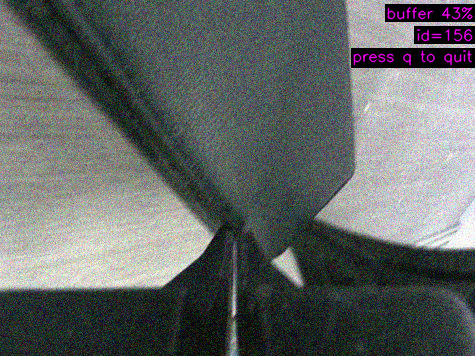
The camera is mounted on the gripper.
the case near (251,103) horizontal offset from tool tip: Right: 9 mm.
